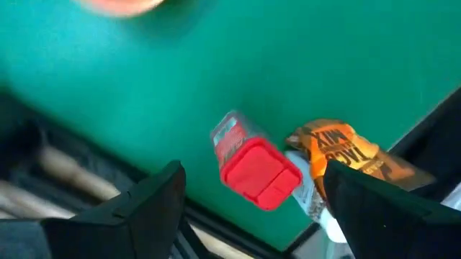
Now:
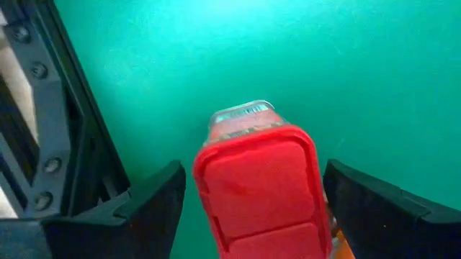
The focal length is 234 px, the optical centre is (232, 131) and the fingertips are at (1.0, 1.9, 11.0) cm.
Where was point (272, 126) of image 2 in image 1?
[242, 142]
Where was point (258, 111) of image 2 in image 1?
[232, 126]
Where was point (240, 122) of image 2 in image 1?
[227, 141]
